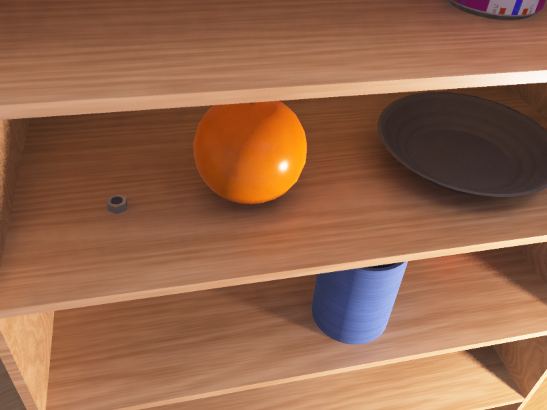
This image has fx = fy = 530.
1. Give me the range from the camera to point (483,304). [mm] Leave out the unit.
510
2. Checking: how far is the plate located at (466,143) from my camera right now, in mm? Leave out the unit.
465
3. between point (22,182) and point (140,32) which is further from camera
point (22,182)
4. Compute the depth of the nut located at (115,201) in camera coordinates. [mm] Leave out the unit.
384
5. the camera and point (59,136) less than 900mm apart? (yes/no)
yes
6. Compute the depth of point (479,122) in camera coordinates. [mm] Leave out the unit.
480
7. Point (420,395) and point (532,402): which one is nearer to the camera?
point (420,395)
